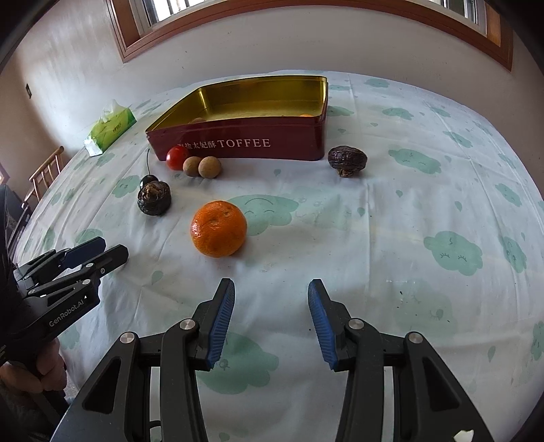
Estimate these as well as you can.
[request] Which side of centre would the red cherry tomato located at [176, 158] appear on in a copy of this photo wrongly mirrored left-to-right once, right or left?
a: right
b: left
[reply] a
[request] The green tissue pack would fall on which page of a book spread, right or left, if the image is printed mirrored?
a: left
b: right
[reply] b
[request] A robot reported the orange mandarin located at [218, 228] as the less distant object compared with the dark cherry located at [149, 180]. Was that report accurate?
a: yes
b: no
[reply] a
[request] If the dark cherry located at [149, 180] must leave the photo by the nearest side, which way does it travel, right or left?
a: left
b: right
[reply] a
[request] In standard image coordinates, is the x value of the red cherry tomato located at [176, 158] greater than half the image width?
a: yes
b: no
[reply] b
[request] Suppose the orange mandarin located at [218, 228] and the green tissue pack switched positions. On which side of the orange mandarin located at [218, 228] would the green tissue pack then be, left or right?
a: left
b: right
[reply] b
